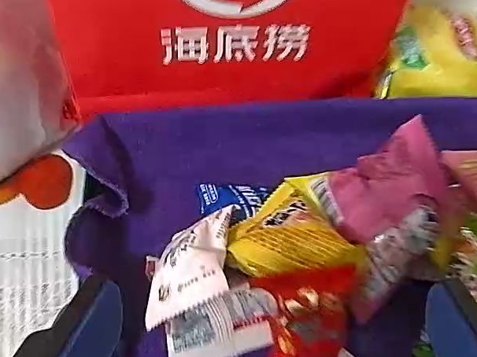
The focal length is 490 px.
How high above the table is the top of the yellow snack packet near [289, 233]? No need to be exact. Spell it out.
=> Six centimetres.
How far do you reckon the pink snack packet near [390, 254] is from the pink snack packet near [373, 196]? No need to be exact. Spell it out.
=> Three centimetres.
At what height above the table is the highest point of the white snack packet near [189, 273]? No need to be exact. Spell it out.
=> Five centimetres.
